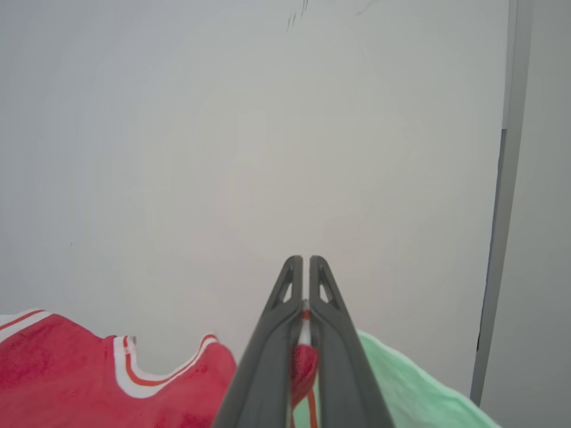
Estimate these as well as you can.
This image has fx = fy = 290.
Kindly provide the distance between point x=328, y=183 and point x=382, y=141. Measure in metres. Digits only.
Answer:
0.095
So is point x=328, y=183 further from the camera than 0.3m, would you say?
Answer:
Yes
Determine whether point x=147, y=188 or point x=382, y=141 is closer to the camera.
Answer:
point x=382, y=141
What's the z-distance of point x=138, y=218 from the camera, in metres? Digits only.
Answer:
0.480
What's the camera depth reading for point x=273, y=23, in metres? Digits only.
Answer:
0.384
How far away from the viewer does point x=295, y=151 sit, in metres? Digits only.
Answer:
0.422
